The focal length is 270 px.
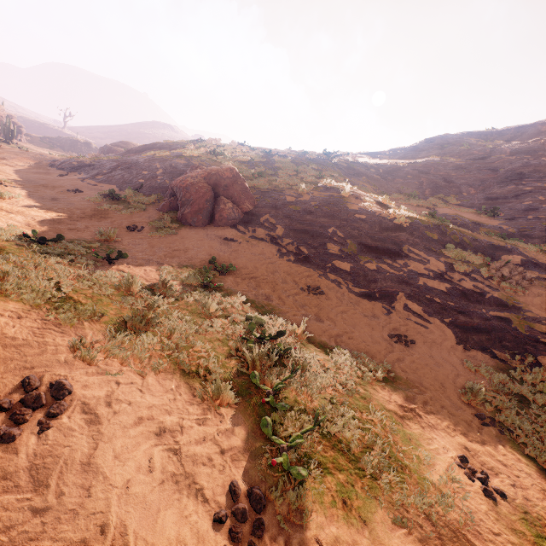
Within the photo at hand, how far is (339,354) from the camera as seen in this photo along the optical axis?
17.8ft

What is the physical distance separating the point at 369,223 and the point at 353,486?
10511 millimetres

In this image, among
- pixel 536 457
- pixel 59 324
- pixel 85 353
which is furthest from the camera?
pixel 536 457

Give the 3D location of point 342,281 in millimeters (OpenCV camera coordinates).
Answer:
(2338, 273, 9180)

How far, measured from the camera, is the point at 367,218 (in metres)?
12.0

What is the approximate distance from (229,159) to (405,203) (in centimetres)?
1244

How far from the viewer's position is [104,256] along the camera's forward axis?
7.02 meters

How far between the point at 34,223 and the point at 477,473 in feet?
36.9

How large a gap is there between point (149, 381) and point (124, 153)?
1046 inches

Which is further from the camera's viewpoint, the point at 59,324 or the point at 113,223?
the point at 113,223

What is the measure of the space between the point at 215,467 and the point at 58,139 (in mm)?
70705

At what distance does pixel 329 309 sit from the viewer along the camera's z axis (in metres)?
7.55

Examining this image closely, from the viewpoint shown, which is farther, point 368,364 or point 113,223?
point 113,223

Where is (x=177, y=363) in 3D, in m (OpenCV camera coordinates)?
(-1.33, 1.26, 3.83)

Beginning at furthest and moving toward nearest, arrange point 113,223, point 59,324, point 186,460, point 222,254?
point 113,223 → point 222,254 → point 59,324 → point 186,460

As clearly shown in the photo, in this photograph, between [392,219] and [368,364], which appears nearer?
[368,364]

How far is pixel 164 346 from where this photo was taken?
3.94 m

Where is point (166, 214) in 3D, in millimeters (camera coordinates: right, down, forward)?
(-4617, -2540, 11867)

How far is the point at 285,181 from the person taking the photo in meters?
16.5

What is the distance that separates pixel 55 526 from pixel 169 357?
7.09 feet

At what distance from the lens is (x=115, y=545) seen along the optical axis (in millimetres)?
1823

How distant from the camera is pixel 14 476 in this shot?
193 centimetres

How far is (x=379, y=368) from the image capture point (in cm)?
532
